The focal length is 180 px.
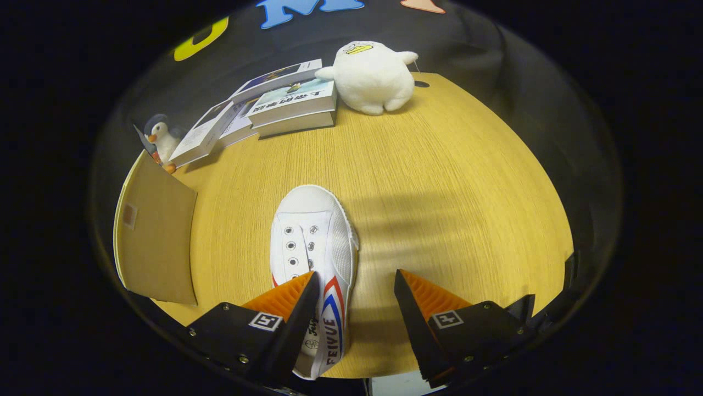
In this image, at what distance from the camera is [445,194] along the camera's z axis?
215mm

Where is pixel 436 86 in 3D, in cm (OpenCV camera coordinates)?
(22.6, -38.3, 36.4)

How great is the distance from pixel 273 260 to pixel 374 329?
0.141m

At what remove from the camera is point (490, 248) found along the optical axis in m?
0.175

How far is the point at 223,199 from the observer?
264 mm

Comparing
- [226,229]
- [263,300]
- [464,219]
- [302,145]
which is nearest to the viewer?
[263,300]

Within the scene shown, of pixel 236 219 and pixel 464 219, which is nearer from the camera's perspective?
pixel 464 219

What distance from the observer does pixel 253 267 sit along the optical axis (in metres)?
0.204

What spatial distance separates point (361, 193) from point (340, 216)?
0.071m

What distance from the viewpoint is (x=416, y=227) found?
20.2 cm

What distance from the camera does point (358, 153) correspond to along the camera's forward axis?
0.265 metres

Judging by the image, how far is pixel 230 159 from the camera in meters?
0.309

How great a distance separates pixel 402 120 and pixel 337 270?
0.997 ft

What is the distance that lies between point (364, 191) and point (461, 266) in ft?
0.536

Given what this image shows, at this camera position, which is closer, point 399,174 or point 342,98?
point 399,174

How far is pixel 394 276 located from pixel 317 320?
99 mm

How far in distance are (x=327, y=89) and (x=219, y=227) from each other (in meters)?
0.330

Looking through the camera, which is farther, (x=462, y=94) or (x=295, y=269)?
(x=462, y=94)

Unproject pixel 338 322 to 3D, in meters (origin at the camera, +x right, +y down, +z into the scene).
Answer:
(-0.016, 0.116, 0.124)

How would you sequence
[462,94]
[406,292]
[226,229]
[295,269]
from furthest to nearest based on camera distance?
[462,94]
[226,229]
[295,269]
[406,292]

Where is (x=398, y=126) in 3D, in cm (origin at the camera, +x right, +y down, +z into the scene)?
(7.3, -16.0, 28.6)

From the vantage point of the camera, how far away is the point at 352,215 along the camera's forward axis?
0.221m

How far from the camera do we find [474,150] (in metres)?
0.244
